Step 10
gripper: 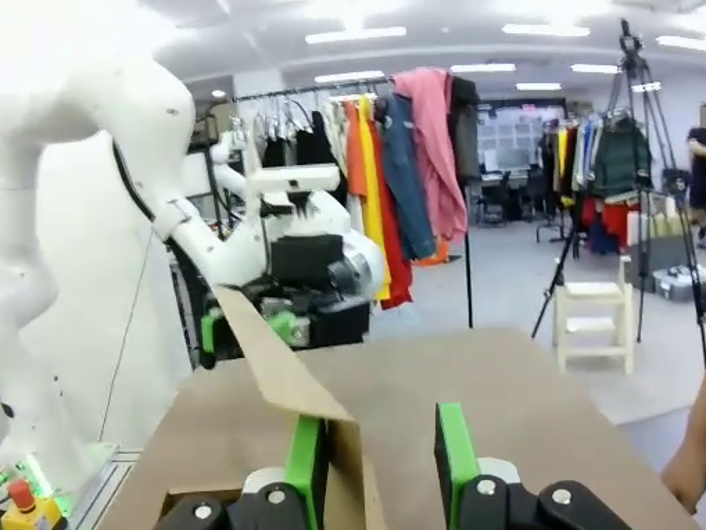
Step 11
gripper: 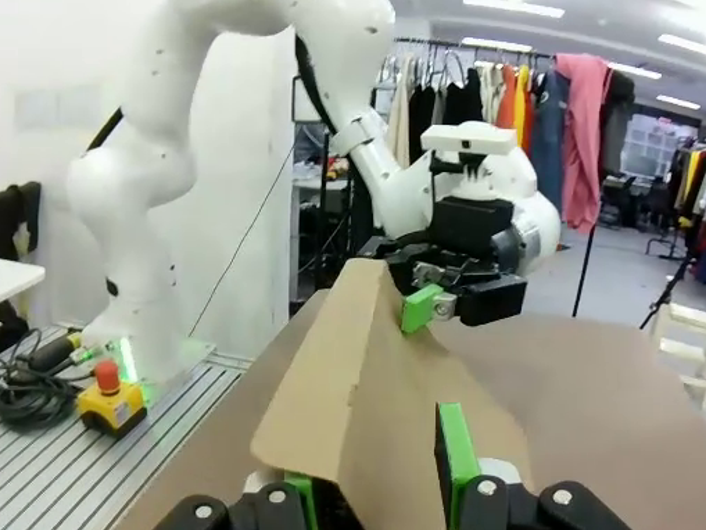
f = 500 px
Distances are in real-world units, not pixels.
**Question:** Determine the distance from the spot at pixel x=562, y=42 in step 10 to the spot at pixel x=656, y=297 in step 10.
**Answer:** Roughly 3.19 metres.

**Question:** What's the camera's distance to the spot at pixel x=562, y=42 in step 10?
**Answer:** Roughly 4.88 metres.

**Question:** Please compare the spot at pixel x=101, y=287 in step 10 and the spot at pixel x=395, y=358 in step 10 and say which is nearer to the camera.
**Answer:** The spot at pixel x=395, y=358 in step 10.

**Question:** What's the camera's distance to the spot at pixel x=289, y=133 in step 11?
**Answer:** Roughly 1.89 metres.

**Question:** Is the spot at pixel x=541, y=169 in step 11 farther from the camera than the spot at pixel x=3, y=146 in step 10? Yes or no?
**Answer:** Yes.

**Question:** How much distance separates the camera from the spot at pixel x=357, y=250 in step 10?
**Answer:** Roughly 0.53 metres.

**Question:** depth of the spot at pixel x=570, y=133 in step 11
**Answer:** Roughly 1.70 metres.

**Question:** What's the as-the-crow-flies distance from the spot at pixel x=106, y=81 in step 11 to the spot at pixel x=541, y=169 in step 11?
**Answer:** Roughly 1.73 metres.

